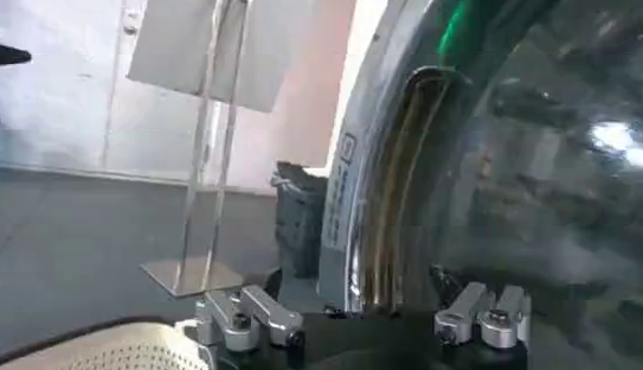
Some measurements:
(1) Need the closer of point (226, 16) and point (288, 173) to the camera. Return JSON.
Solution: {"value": "point (226, 16)"}
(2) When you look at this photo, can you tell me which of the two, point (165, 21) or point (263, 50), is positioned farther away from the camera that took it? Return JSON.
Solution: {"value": "point (263, 50)"}
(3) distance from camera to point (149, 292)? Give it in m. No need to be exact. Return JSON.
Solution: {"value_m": 1.3}
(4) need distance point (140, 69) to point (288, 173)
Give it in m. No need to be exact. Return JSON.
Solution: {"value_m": 0.7}
